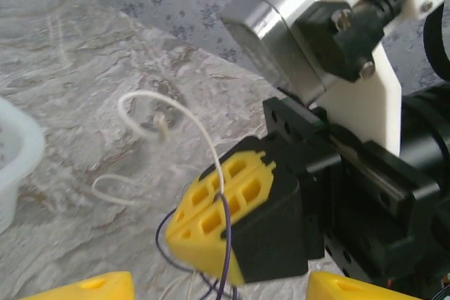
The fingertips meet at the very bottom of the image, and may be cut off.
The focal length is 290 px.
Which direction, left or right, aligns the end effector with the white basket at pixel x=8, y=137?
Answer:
left
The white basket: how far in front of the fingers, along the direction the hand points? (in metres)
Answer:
0.133 m
